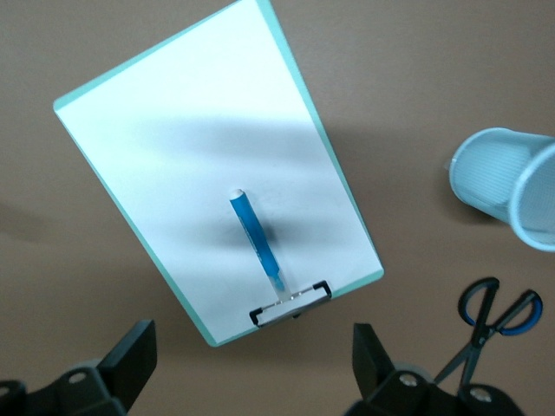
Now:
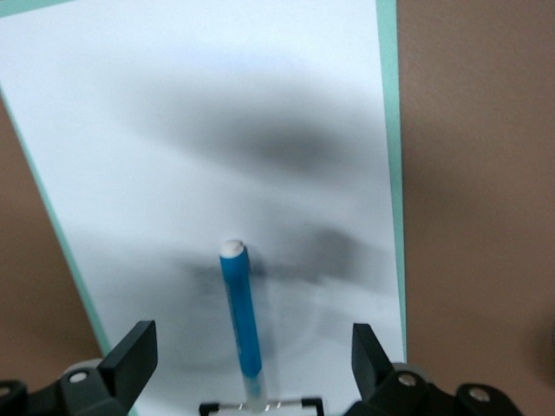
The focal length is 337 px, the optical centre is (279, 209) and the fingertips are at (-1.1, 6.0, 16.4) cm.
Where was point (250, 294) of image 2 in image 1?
[256, 219]
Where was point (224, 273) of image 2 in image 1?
[235, 210]
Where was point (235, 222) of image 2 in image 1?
[233, 178]
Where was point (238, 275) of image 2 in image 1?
[244, 208]
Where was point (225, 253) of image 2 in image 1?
[232, 197]
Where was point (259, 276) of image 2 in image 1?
[258, 208]
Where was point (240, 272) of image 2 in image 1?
[245, 206]
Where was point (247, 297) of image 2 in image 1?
[255, 221]
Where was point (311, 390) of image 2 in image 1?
[317, 277]
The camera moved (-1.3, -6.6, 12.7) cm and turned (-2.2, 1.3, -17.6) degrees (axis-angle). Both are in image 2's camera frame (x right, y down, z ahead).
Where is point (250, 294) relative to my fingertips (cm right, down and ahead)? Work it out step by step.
Same point in image 1: (256, 219)
Lens distortion: small
Corrected for the turn = (256, 219) rotated by (2.2, -1.3, 17.6) degrees = (248, 198)
Parallax in y = 198 - 294 = -96 px
Pixels from centre = 198 - 209 = -11 px
Depth = (focal length · move down - pixels from centre · move ahead) / parallax = (337 · (-6.6) - (-11) · 12.7) / (-96) = (-2224.2 - (-139.7)) / (-96) = -2084.5 / (-96) = 21.7 cm
Right of the camera = (x - centre x) · depth / focal length = (250 - 279) · 21.7 / 337 = -1.9 cm
Down from the camera = (y - centre y) · depth / focal length = (294 - 209) · 21.7 / 337 = 5.5 cm
Offset = (right, down, depth) - fingertips = (-1.9, 5.5, 21.7) - (-1.1, 6.0, 16.4) = (-0.8, -0.5, 5.3) cm
Between the fingers? no
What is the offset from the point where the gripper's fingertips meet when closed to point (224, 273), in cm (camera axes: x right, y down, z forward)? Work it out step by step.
Same point in image 1: (235, 210)
Lens distortion: small
Corrected for the turn = (235, 210) rotated by (2.2, -1.3, 17.6) degrees = (231, 183)
Parallax in y = 183 - 273 = -90 px
Pixels from centre = 183 - 209 = -26 px
Depth = (focal length · move down - pixels from centre · move ahead) / parallax = (337 · (-6.6) - (-26) · 12.7) / (-90) = (-2224.2 - (-330.2)) / (-90) = -1894 / (-90) = 21.0 cm
Right of the camera = (x - centre x) · depth / focal length = (224 - 279) · 21.0 / 337 = -3.4 cm
Down from the camera = (y - centre y) · depth / focal length = (273 - 209) · 21.0 / 337 = 4.0 cm
Offset = (right, down, depth) - fingertips = (-3.4, 4.0, 21.0) - (-1.1, 6.0, 16.4) = (-2.3, -2.0, 4.6) cm
Between the fingers? no
